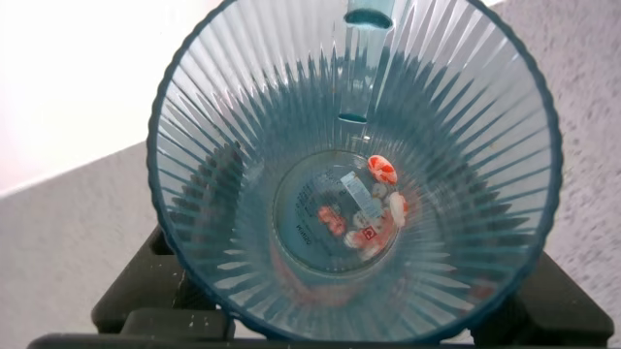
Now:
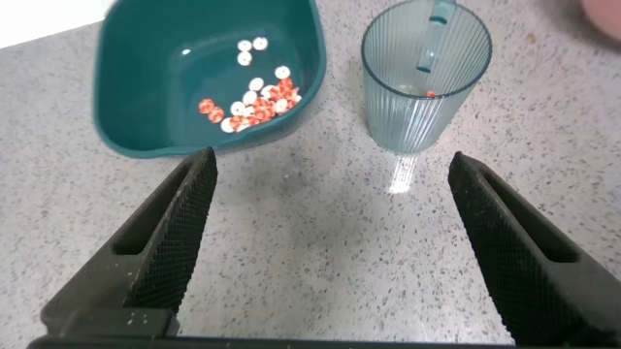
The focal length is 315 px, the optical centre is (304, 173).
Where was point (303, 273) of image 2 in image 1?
out of view
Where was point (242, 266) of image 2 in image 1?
out of view
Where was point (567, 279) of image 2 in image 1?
on the gripper
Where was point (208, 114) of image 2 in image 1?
[328, 224]
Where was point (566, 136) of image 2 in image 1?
out of view
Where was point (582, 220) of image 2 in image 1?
out of view
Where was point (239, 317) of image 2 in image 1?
out of view
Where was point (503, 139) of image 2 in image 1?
out of view
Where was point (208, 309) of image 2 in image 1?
out of view
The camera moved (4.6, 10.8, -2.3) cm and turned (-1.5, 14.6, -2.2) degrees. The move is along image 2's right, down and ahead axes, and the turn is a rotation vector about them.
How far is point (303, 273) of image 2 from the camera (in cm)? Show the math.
Match in image 1: out of view, so can't triangulate
Estimated depth ≈ 27.6 cm
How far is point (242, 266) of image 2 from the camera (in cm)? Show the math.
Match in image 1: out of view, so can't triangulate
Estimated depth ≈ 28.7 cm
